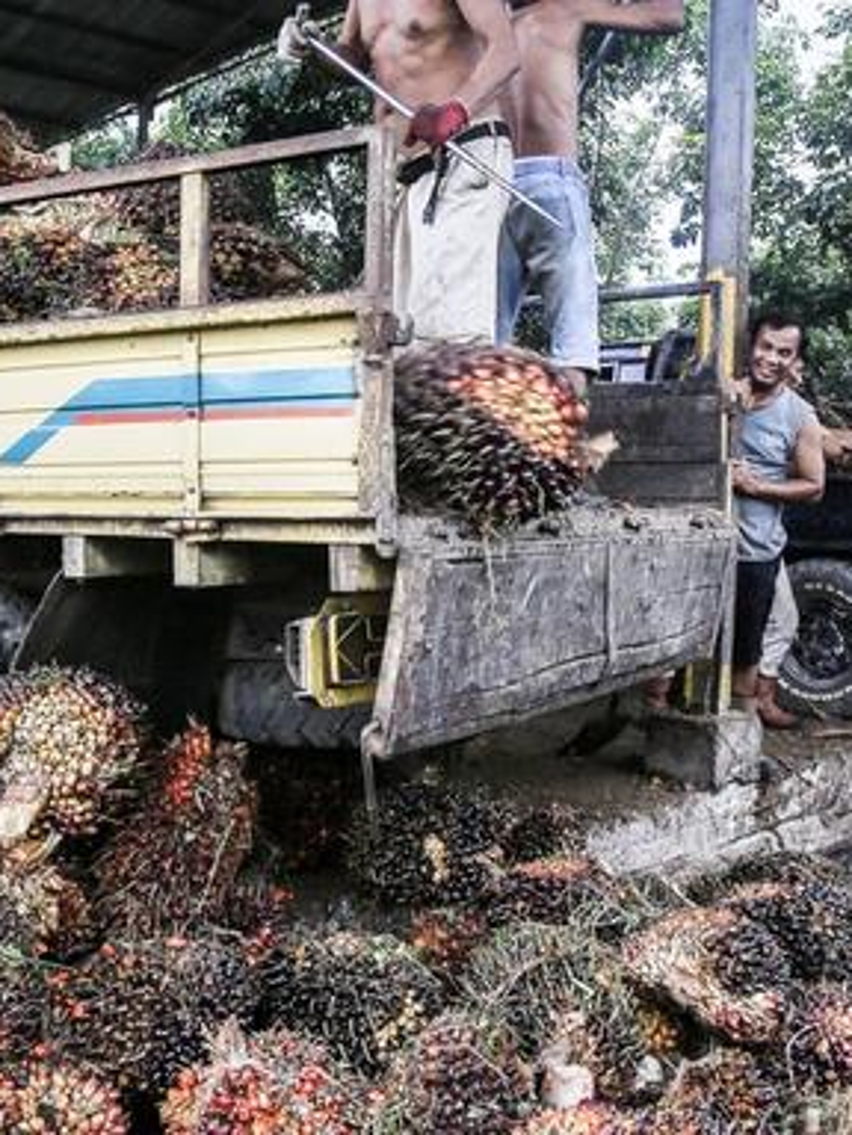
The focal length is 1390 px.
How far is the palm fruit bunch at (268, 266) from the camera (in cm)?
395.8
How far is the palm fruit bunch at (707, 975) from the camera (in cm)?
306.1
